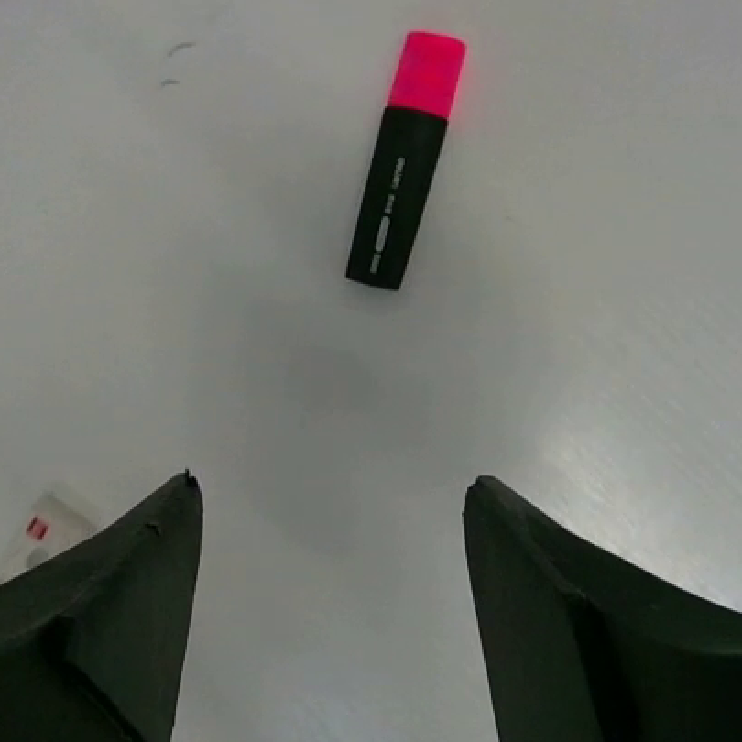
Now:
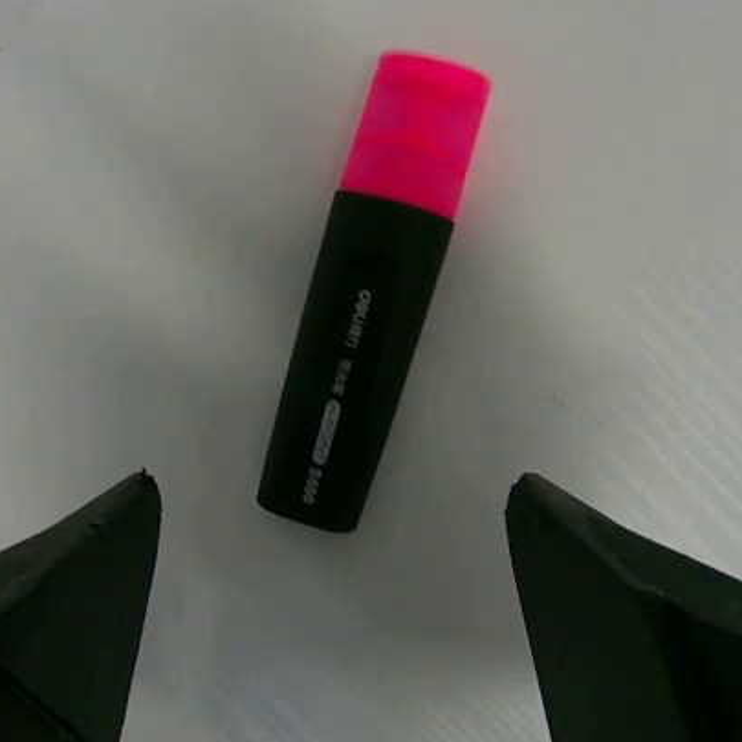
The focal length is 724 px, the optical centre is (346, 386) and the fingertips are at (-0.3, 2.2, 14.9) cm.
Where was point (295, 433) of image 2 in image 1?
[365, 236]
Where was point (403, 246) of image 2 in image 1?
[419, 136]
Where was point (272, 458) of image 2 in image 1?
[353, 252]
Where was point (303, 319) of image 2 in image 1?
[368, 178]
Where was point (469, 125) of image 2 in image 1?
[455, 68]
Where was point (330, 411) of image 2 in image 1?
[384, 222]
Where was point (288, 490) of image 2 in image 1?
[362, 267]
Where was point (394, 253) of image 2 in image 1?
[414, 139]
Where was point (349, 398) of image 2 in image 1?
[394, 215]
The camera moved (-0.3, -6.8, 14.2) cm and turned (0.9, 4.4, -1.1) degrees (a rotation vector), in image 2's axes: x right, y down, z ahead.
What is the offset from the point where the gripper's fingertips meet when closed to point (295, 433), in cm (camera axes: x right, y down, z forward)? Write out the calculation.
Match in image 1: (365, 236)
Lens distortion: small
Corrected for the turn = (365, 236) rotated by (-0.9, -4.4, 1.1) degrees = (312, 248)
Disparity in y = 248 - 433 = -185 px
Pixels from centre = 248 - 386 = -138 px
Depth = (focal length · move down - pixels from centre · move ahead) / disparity = (724 · (-6.8) - (-138) · 14.2) / (-185) = (-4923.2 - (-1959.6)) / (-185) = -2963.6 / (-185) = 16.0 cm
Right of the camera = (x - centre x) · depth / focal length = (295 - 346) · 16.0 / 724 = -1.1 cm
Down from the camera = (y - centre y) · depth / focal length = (433 - 386) · 16.0 / 724 = 1.0 cm
Offset = (right, down, depth) - fingertips = (-1.1, 1.0, 16.0) - (-0.3, 2.2, 14.9) = (-0.8, -1.2, 1.1) cm
Between the fingers? no
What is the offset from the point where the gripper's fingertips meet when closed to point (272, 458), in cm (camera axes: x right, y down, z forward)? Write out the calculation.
Match in image 1: (353, 252)
Lens distortion: small
Corrected for the turn = (353, 252) rotated by (-0.9, -4.4, 1.1) degrees = (300, 263)
Disparity in y = 263 - 458 = -195 px
Pixels from centre = 263 - 386 = -123 px
Depth = (focal length · move down - pixels from centre · move ahead) / disparity = (724 · (-6.8) - (-123) · 14.2) / (-195) = (-4923.2 - (-1746.6)) / (-195) = -3176.6 / (-195) = 16.3 cm
Right of the camera = (x - centre x) · depth / focal length = (272 - 346) · 16.3 / 724 = -1.7 cm
Down from the camera = (y - centre y) · depth / focal length = (458 - 386) · 16.3 / 724 = 1.6 cm
Offset = (right, down, depth) - fingertips = (-1.7, 1.6, 16.3) - (-0.3, 2.2, 14.9) = (-1.4, -0.6, 1.4) cm
Between the fingers? maybe
